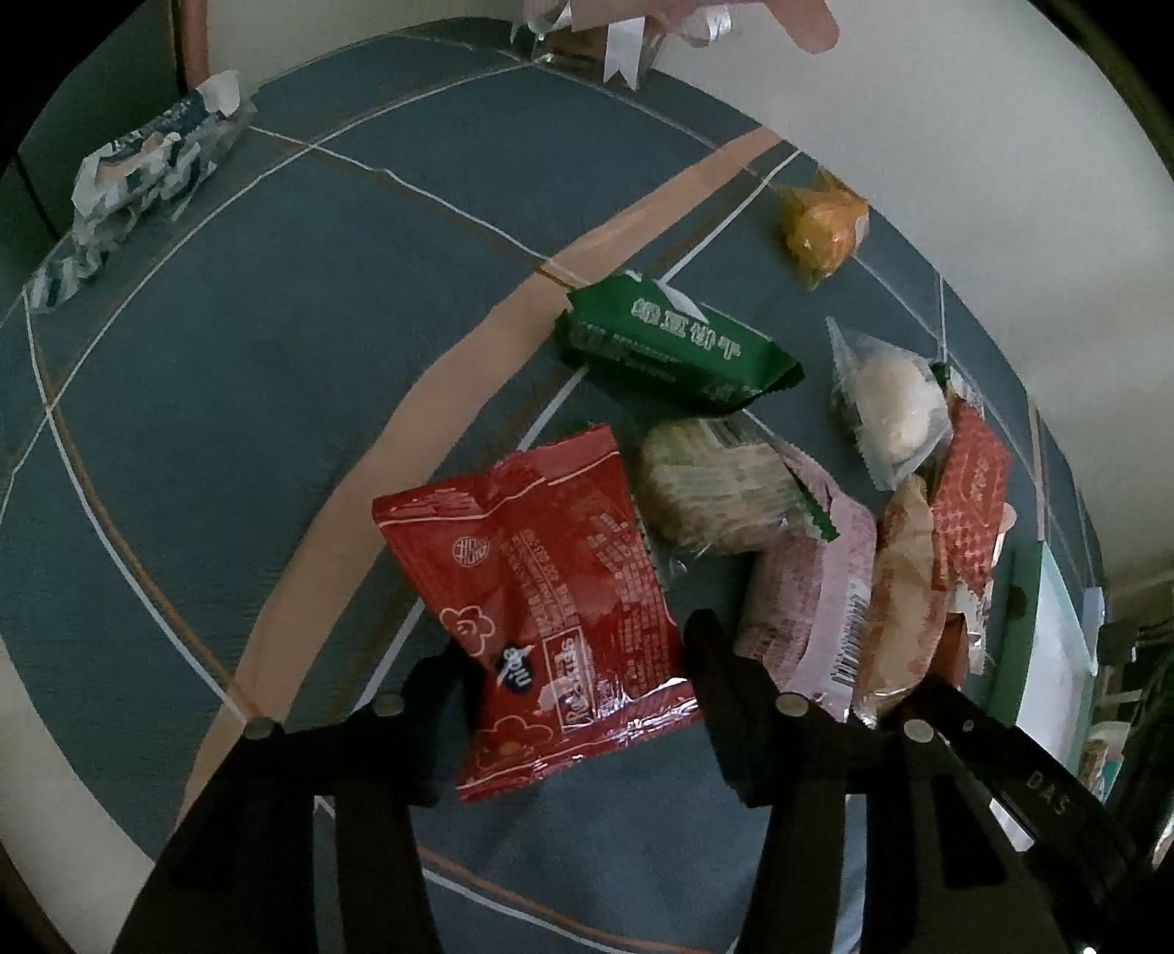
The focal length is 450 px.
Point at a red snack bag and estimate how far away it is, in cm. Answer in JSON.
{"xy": [546, 596], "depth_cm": 9.8}
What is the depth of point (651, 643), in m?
0.101
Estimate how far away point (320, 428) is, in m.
0.134
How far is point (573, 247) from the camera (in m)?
0.184
